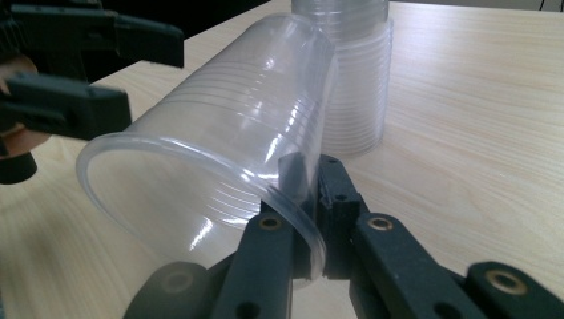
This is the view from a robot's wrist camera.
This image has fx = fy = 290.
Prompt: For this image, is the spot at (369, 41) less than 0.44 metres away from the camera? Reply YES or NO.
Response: YES

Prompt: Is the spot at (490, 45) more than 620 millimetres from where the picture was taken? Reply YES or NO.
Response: NO

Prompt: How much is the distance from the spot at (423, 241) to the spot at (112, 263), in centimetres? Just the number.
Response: 20.4

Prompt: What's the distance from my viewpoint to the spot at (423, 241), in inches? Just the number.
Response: 6.8

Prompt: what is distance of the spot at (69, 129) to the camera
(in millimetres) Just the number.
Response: 115

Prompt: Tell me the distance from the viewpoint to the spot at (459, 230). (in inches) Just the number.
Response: 6.8

